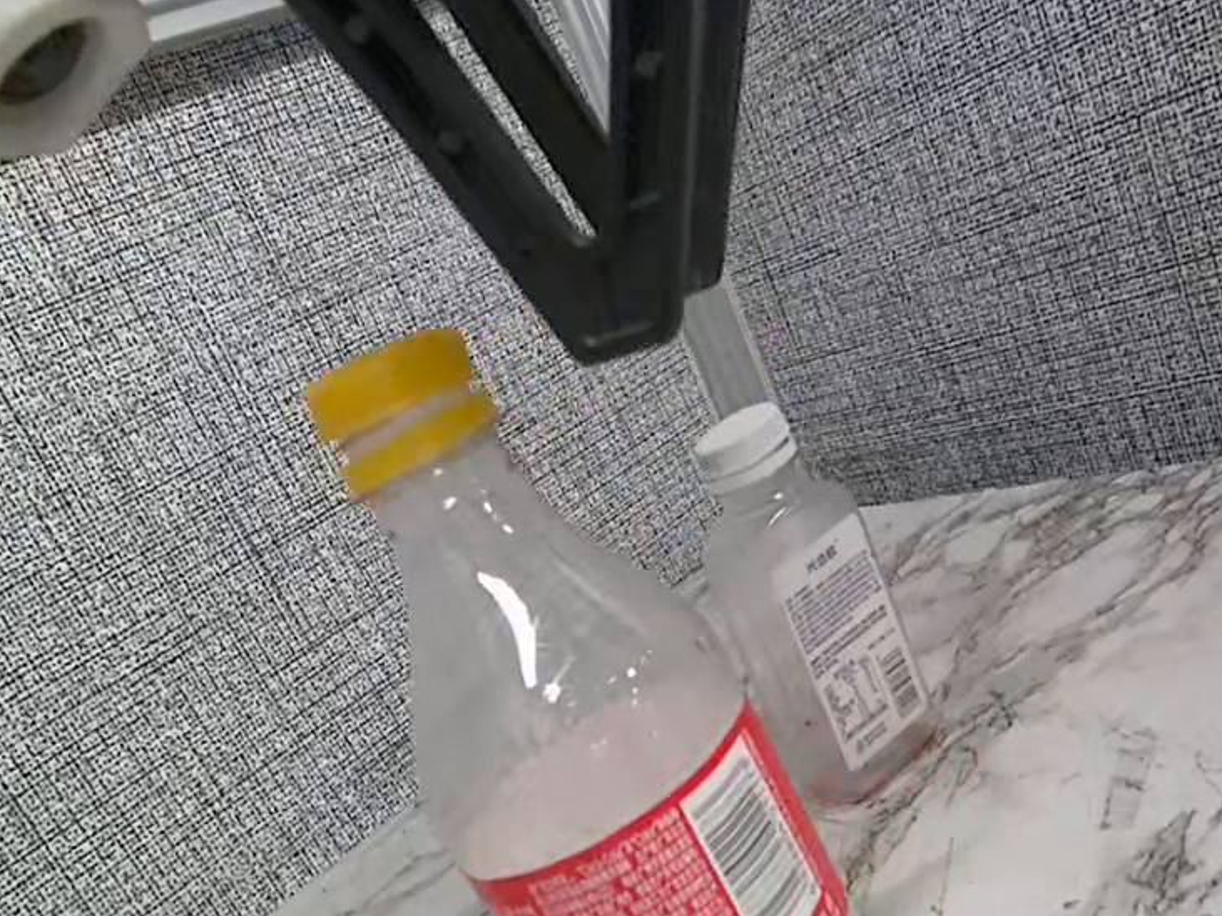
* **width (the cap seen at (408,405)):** 28 mm
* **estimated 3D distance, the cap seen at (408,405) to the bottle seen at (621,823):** 74 mm
